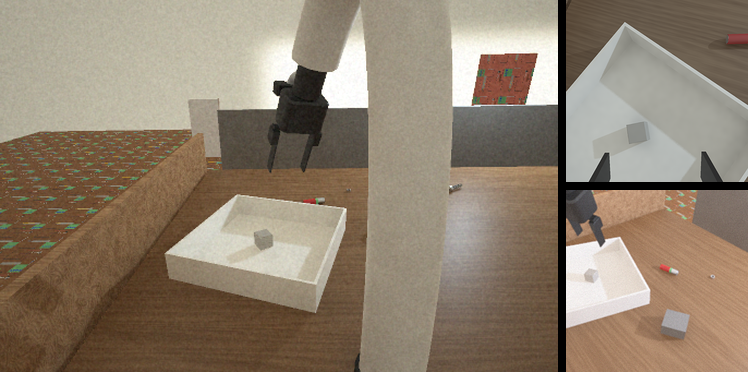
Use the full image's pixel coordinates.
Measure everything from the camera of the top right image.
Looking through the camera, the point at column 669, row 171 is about 12 inches away.
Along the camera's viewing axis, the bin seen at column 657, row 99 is 13 inches out.
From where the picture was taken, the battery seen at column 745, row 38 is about 12 inches away.
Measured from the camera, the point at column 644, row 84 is 13 inches away.
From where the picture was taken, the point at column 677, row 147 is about 12 inches away.
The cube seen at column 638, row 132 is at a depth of 11 inches.
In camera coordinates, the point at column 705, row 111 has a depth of 12 inches.
